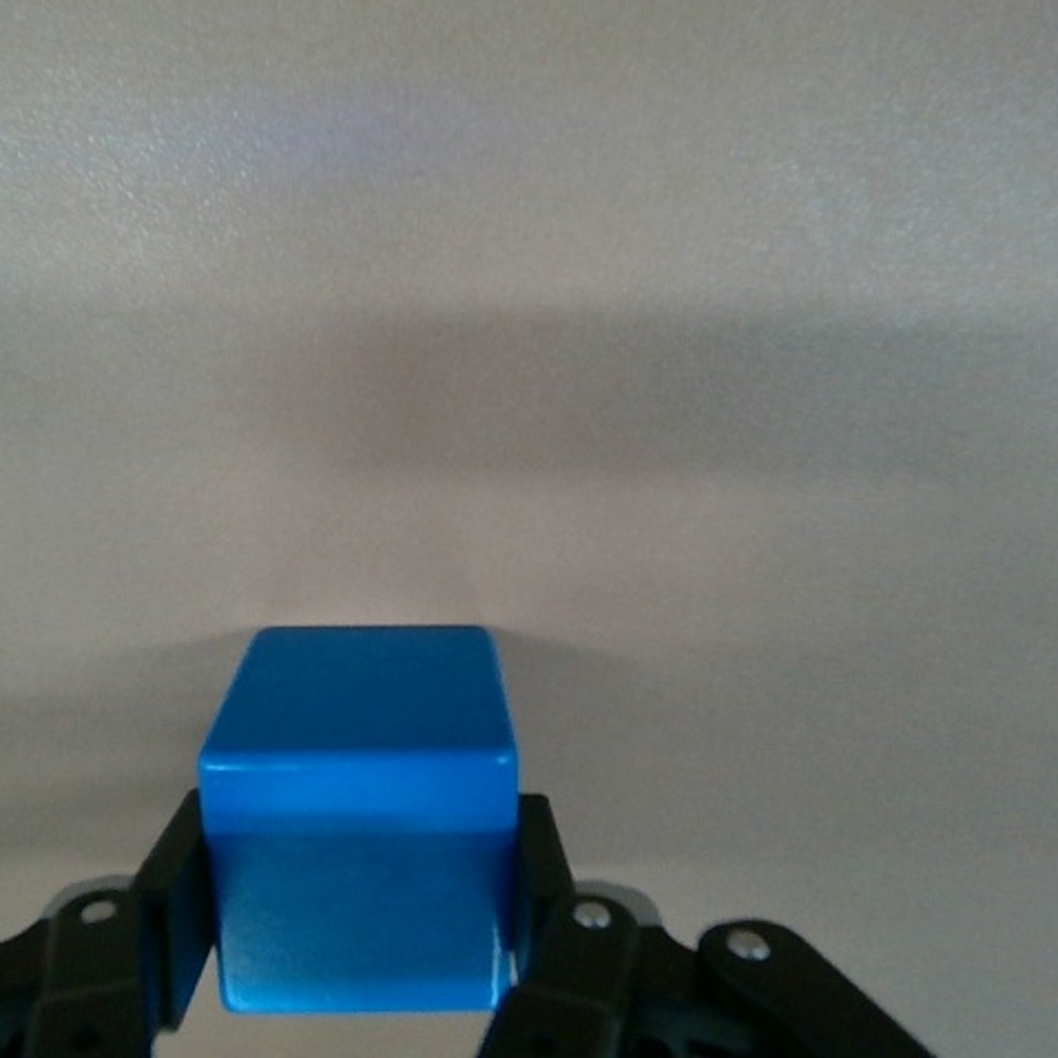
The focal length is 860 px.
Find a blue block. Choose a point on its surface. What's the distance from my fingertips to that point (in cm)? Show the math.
Where the fingertips would meet: pixel (374, 842), depth: about 16.4 cm
Blue block: pixel (359, 760), depth: about 13.1 cm
Ahead = object depth - fingertip depth = 13.1 - 16.4 = -3.3 cm
Right of the fingertips: about 0.0 cm
Down from the fingertips: about -2.5 cm
Straight-line distance = sqrt(ahead^2 + right^2 + down^2) = sqrt((-3.3)^2 + 0.0^2 + (-2.5)^2) = 4.1 cm
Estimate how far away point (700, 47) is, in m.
0.14
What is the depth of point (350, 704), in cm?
14.4
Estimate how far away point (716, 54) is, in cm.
14.4
